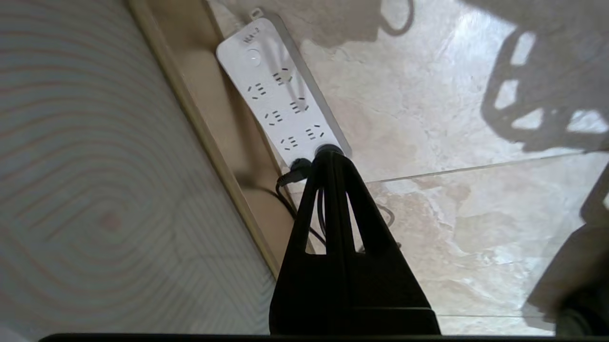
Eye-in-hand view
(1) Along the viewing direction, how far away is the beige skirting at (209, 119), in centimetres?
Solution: 39.5
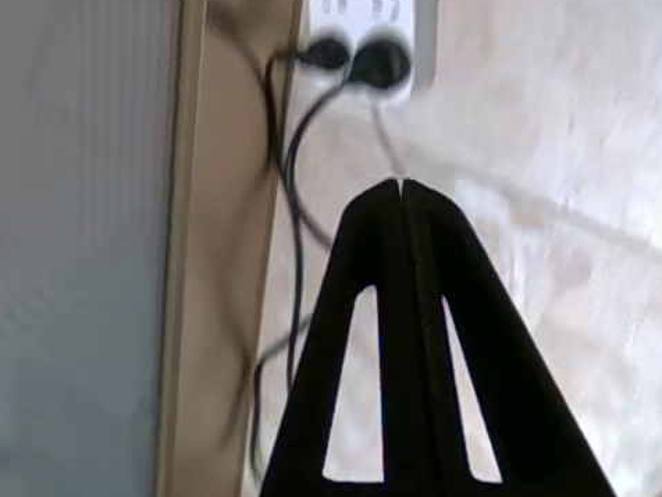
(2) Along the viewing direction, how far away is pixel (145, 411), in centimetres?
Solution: 81.5
